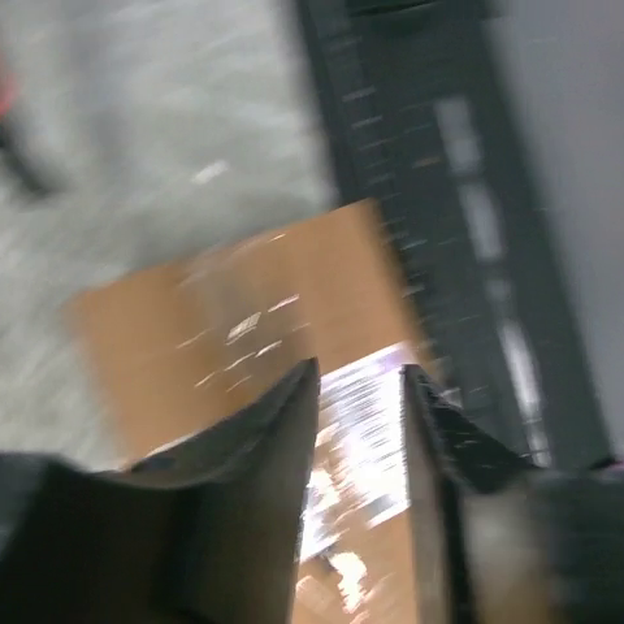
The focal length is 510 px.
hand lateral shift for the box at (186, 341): 8.4 cm to the left.
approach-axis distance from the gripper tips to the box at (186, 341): 5.8 cm.
